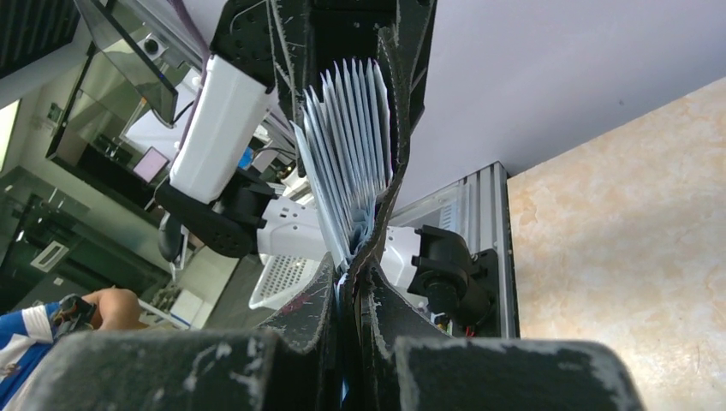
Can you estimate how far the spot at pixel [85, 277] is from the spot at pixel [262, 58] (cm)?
around 508.7 cm

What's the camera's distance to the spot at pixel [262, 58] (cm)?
around 28.8 cm

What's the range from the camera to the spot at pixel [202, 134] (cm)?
around 35.6 cm

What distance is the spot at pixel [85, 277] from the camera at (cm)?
around 420.3 cm

